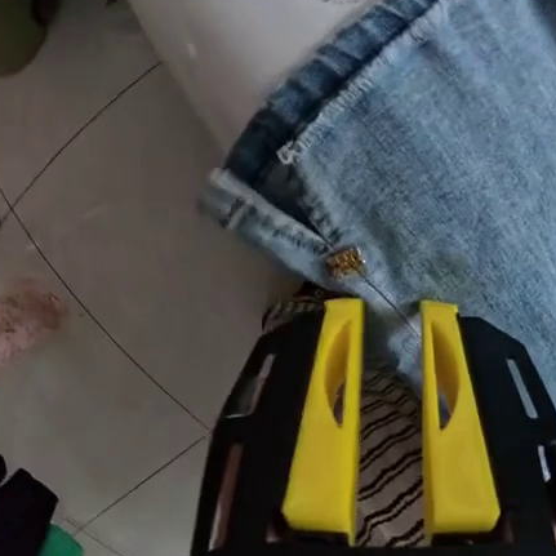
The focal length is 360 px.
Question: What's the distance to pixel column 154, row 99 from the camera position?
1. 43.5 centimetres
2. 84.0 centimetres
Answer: 2

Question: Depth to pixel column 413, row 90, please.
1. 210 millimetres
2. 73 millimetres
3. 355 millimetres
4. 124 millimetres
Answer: 4

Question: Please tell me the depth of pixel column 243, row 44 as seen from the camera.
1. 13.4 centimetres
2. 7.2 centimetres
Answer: 1

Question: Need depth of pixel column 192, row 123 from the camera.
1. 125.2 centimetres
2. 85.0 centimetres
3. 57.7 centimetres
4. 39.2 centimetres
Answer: 2

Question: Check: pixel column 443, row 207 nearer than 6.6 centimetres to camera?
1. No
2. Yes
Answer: 1

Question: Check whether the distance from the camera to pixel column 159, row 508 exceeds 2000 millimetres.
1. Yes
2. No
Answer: 2

